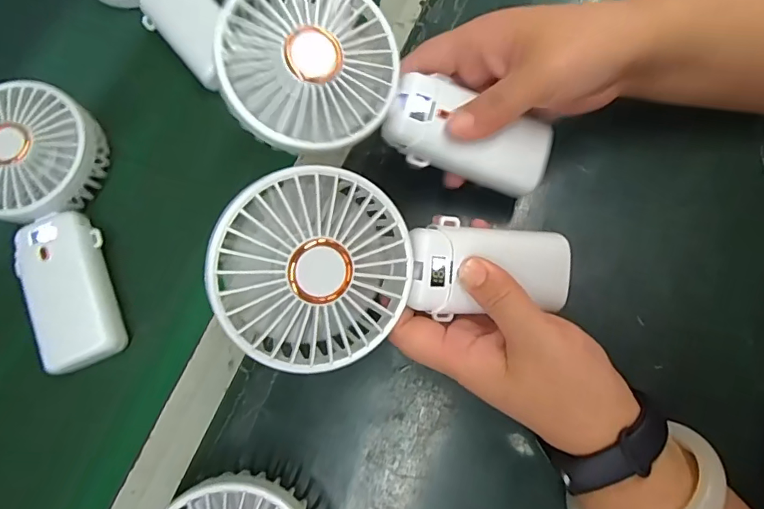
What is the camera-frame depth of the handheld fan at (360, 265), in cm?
23.9
